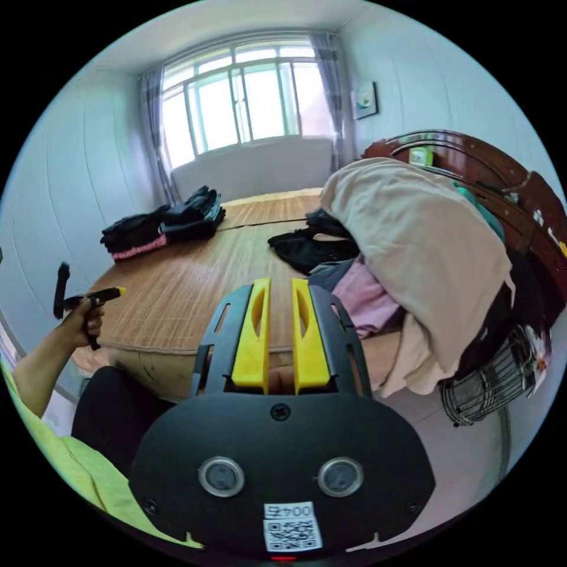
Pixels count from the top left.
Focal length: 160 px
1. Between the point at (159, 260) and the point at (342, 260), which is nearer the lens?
the point at (342, 260)
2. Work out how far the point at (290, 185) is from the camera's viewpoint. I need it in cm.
around 199.0 cm
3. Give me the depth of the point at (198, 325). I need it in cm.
around 35.7 cm
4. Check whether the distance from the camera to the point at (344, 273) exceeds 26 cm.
yes
